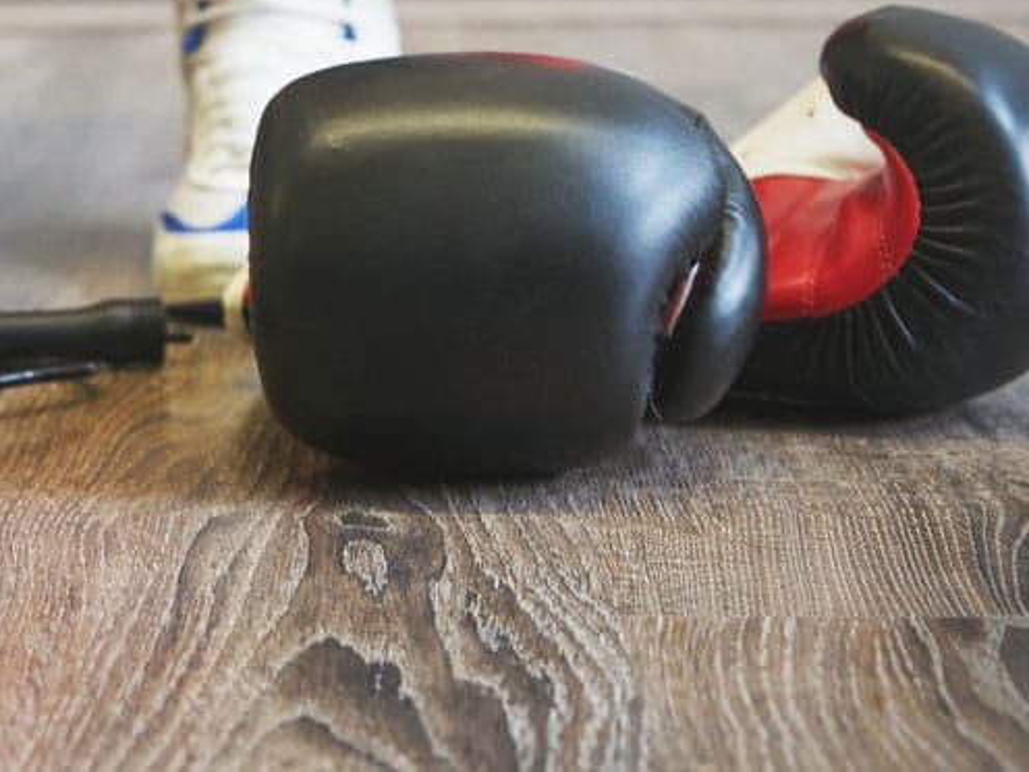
Query: In this picture, how far from the camera is the black boxing glove at (494, 262) (inches)?
Result: 42.4
Query: If I drew a straight line from the black boxing glove at (494, 262) to the surface at (546, 443), how long would it be (inches)?
Result: 2.9
Query: Camera-to-surface at (602, 104) range (inches)?
Result: 43.4
Query: What's the depth to the surface at (546, 443) (inches)?
Result: 43.4
Query: I want to know how far the surface at (496, 111) is from the surface at (677, 561). (in inches)
Result: 6.6
